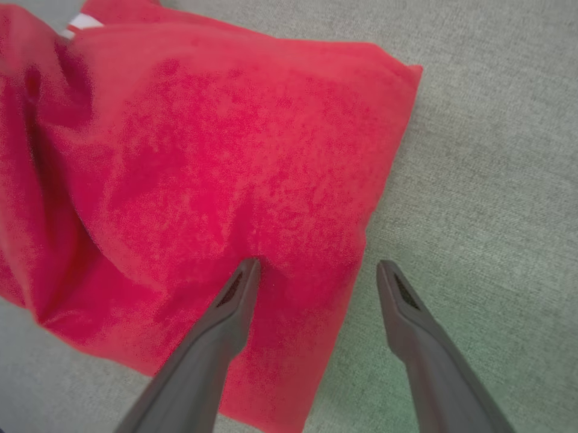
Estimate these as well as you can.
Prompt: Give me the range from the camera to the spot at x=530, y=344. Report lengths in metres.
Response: 0.112 metres

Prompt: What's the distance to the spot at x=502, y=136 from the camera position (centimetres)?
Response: 12.9 centimetres

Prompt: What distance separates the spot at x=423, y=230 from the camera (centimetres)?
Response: 12.9 centimetres

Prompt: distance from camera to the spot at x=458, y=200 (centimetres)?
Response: 12.8 centimetres

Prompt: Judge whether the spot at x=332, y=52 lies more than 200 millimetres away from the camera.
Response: no

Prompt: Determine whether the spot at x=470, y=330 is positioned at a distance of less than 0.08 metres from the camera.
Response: no

